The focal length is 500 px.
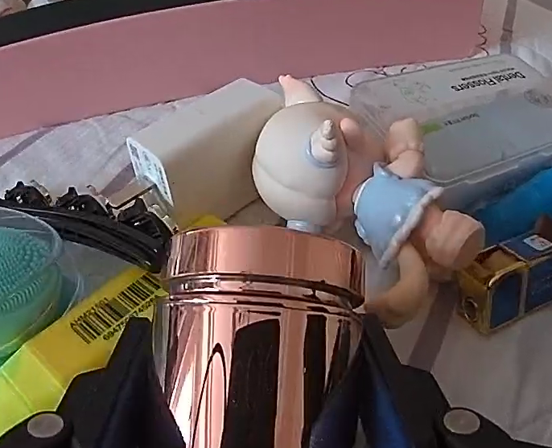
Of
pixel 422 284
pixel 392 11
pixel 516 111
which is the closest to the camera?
pixel 422 284

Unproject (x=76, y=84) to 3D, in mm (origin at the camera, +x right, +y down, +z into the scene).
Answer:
(-93, -65, 212)

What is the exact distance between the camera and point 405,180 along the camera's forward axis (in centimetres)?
13.7

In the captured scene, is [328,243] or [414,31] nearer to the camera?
[328,243]

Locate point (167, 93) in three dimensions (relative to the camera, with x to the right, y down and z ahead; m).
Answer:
(-0.052, -0.063, 0.230)

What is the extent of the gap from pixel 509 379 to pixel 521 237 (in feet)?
0.150

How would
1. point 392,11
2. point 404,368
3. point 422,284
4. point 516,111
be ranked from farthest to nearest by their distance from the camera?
1. point 392,11
2. point 516,111
3. point 422,284
4. point 404,368

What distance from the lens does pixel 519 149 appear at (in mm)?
158

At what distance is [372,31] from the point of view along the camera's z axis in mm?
237

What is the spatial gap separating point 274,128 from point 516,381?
105 millimetres

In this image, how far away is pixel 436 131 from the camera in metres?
0.158

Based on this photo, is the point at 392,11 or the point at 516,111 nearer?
the point at 516,111

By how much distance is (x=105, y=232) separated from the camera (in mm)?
146

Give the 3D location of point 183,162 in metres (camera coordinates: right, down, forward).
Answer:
(-0.028, -0.018, 0.146)

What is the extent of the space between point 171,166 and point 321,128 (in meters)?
0.045

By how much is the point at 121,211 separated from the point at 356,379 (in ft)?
0.303

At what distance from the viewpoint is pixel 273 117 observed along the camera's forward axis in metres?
0.155

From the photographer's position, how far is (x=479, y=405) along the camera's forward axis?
12.2 centimetres

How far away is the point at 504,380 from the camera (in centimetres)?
12.6

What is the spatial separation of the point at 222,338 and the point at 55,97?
0.579 feet

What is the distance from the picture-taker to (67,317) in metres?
0.127

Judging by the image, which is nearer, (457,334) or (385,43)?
(457,334)

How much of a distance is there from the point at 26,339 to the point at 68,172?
9.0 cm
